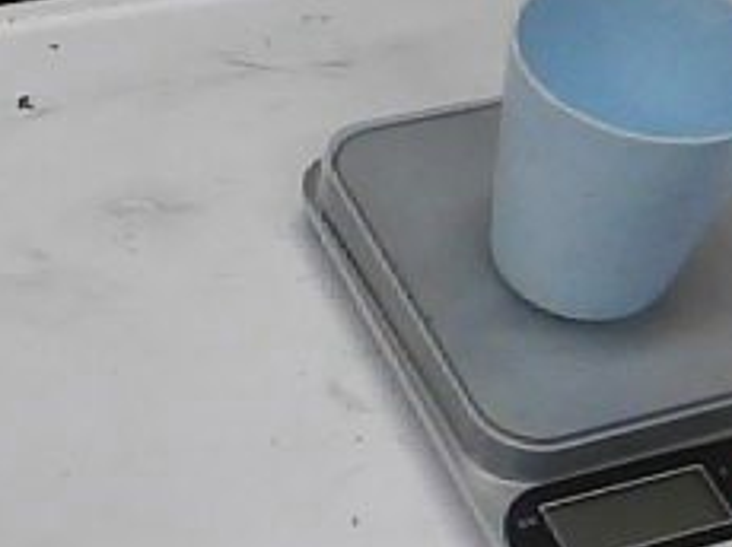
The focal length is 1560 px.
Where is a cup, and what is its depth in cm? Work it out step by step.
Location: (641, 77)
Opposite edges: (506, 89), (728, 200)
Span in pixels = sqrt((728 - 506)**2 + (200 - 89)**2) = 248 px
True span ~ 6.9 cm
Depth = focal length * true span / span in pixels = 1560 * 6.9 / 248 = 43.4 cm
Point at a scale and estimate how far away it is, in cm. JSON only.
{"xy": [698, 469], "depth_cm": 45.8}
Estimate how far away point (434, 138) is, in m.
0.522
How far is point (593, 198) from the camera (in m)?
0.425
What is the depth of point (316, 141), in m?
0.576
